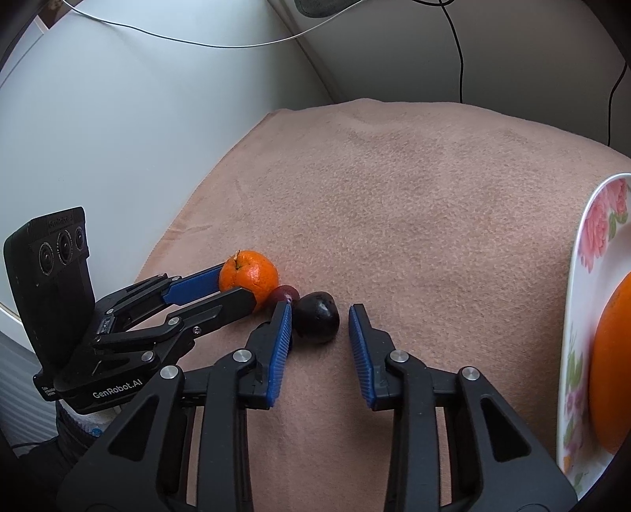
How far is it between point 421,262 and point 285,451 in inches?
5.01

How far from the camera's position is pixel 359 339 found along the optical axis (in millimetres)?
91

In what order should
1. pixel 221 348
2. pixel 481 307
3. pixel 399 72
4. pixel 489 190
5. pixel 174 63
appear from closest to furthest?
pixel 481 307, pixel 489 190, pixel 221 348, pixel 174 63, pixel 399 72

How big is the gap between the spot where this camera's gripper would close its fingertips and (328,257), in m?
0.039

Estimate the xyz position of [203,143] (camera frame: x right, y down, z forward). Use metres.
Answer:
(-0.157, -0.146, 0.287)

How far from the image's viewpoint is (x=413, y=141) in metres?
0.165

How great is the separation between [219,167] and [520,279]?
350mm

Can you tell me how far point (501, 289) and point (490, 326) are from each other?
1.9 centimetres

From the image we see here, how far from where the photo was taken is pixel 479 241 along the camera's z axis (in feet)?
0.355

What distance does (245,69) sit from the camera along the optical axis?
28.4 centimetres

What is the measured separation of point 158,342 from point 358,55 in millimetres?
430

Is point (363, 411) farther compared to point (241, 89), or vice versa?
point (241, 89)

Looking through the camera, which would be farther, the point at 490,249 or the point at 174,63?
the point at 174,63

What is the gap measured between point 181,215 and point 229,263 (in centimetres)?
19.6

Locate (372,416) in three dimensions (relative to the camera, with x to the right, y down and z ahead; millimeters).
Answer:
(26, 79, 92)

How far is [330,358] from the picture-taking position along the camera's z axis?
0.391 ft

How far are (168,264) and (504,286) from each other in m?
0.314

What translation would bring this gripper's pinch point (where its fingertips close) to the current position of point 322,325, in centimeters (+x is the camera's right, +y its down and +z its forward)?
(0.2, 0.2, -1.3)

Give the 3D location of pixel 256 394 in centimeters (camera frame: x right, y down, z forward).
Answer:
(-1.9, 4.5, 6.3)

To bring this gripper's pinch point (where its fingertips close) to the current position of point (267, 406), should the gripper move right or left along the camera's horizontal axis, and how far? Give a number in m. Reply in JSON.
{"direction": "left", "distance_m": 0.017}

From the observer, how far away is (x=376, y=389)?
0.066m

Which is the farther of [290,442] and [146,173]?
[146,173]

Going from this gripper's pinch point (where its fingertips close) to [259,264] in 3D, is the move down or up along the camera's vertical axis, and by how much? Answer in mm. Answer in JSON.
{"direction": "up", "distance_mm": 27}

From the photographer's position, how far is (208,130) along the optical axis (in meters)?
0.284

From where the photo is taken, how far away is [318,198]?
0.185 meters

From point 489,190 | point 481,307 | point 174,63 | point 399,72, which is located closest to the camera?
point 481,307

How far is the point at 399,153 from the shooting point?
16.7cm
